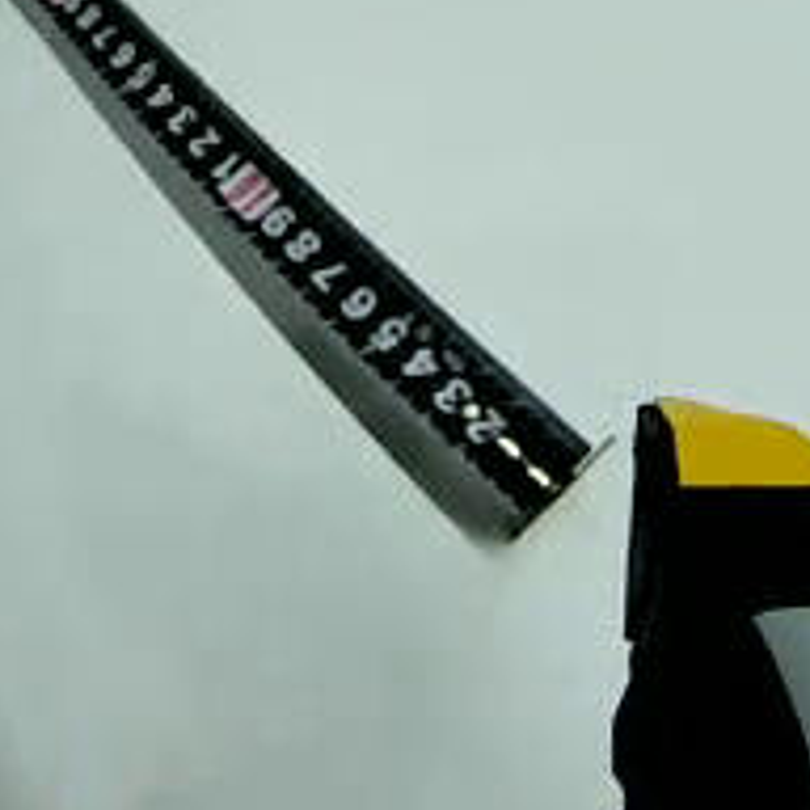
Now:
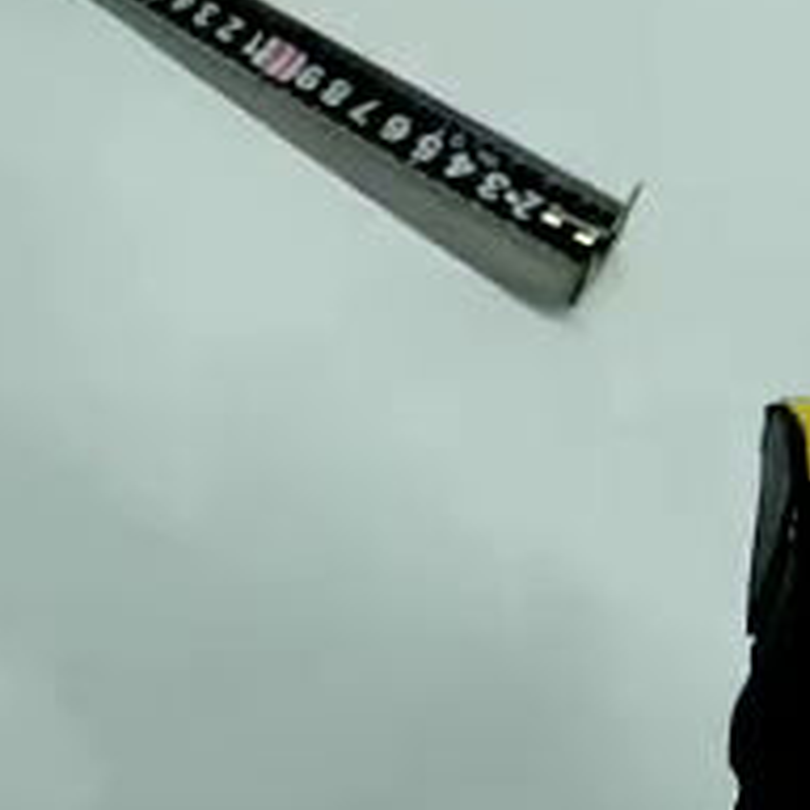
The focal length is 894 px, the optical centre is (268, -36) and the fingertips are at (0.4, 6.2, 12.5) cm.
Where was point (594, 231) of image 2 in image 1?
[553, 470]
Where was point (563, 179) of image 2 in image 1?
[533, 404]
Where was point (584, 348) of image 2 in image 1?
[510, 588]
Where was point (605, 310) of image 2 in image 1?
[546, 543]
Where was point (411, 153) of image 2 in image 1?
[369, 339]
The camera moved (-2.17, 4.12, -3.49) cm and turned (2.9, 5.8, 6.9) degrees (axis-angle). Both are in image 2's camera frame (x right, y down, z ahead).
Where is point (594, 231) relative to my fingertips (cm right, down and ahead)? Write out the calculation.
Same point in image 1: (553, 470)
Lens distortion: too large to triangulate
Estimated depth: about 19.0 cm
Right of the camera: about 7.5 cm
Down from the camera: about 6.1 cm
Offset = (right, down, depth) - fingertips = (7.5, 6.1, 19.0) - (0.4, 6.2, 12.5) = (7.1, -0.1, 6.5) cm
Between the fingers? no
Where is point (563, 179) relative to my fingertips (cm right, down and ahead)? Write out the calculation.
Same point in image 1: (533, 404)
Lens distortion: too large to triangulate
Estimated depth: about 20.2 cm
Right of the camera: about 7.1 cm
Down from the camera: about 5.1 cm
Offset = (right, down, depth) - fingertips = (7.1, 5.1, 20.2) - (0.4, 6.2, 12.5) = (6.7, -1.1, 7.7) cm
Between the fingers? no
